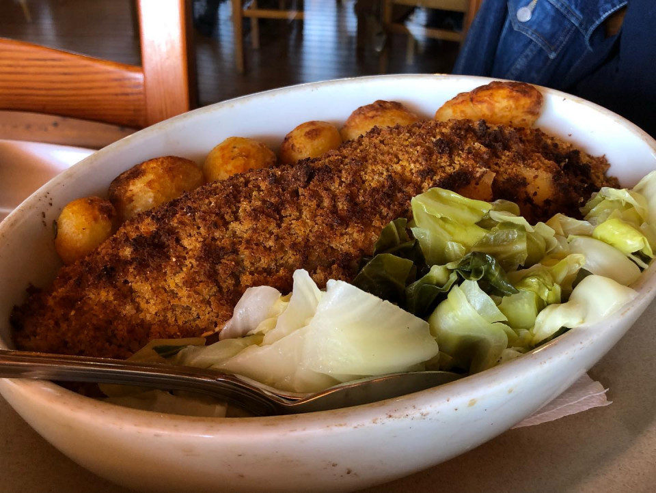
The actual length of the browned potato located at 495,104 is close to 2.1in.
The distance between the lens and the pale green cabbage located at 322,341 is 10.0in.
